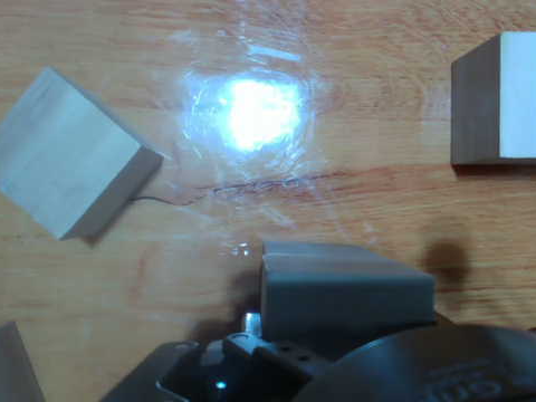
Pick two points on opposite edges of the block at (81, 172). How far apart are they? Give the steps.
True size ≈ 7.5 cm
Edge pixels: (10, 112), (121, 207)
Size in pixels = √((121 − 10)² + (207 − 112)²) = 146 px
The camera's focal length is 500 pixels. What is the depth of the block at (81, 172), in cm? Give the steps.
Distance from the camera = focal length × true size / size in pixels = 500 × 7.5 / 146 = 25.7 cm
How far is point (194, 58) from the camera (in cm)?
29.7
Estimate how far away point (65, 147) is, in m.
0.240
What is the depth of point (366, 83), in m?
0.299
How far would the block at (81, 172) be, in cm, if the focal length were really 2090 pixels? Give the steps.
Distance from the camera = focal length × true size / size in pixels = 2090 × 7.5 / 146 = 107.4 cm
